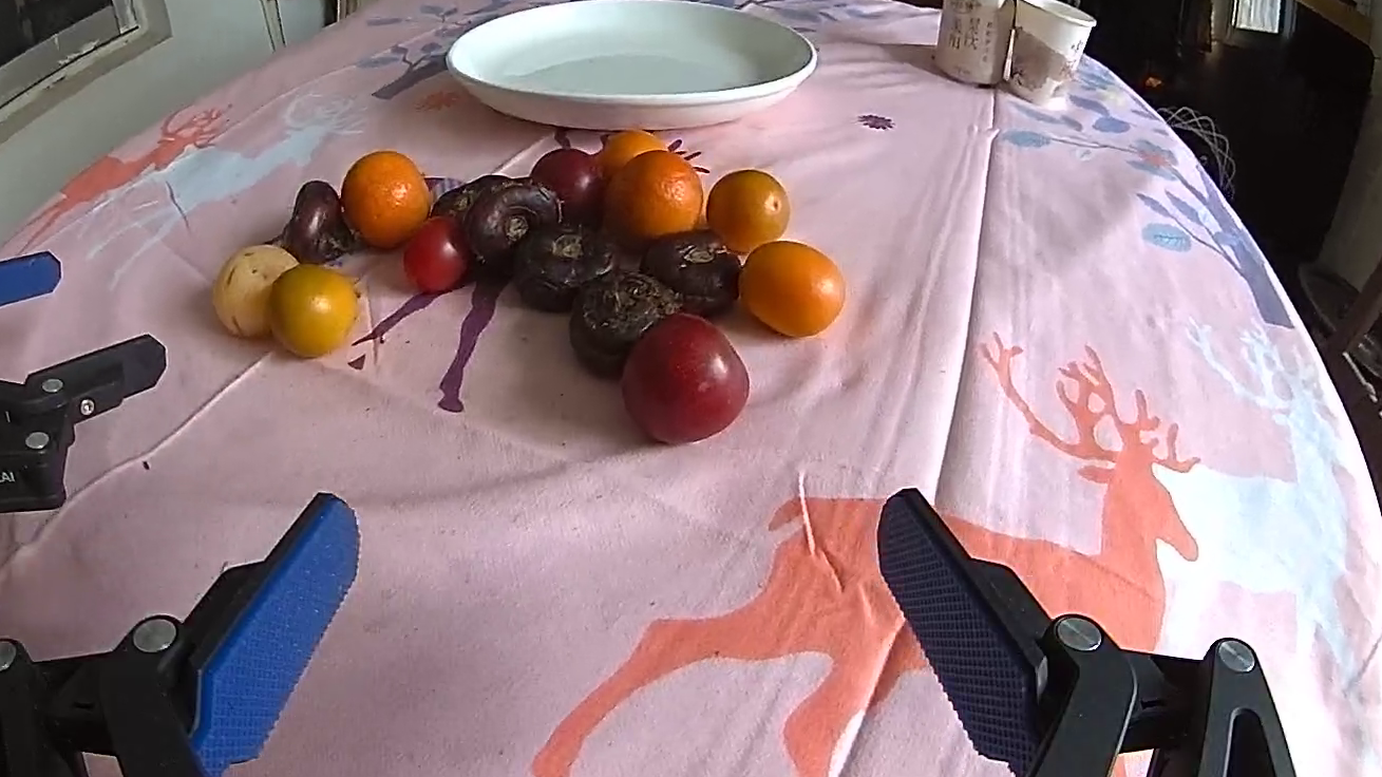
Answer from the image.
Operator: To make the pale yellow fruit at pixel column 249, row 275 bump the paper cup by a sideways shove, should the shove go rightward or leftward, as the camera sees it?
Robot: Rightward
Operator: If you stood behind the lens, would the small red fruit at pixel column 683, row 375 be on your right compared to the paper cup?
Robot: No
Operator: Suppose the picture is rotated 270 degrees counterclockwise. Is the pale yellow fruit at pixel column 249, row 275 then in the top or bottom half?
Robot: Top
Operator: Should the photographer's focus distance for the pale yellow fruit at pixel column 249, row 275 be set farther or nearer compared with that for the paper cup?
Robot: Nearer
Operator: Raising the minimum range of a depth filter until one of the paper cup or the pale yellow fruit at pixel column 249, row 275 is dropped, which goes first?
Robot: The pale yellow fruit
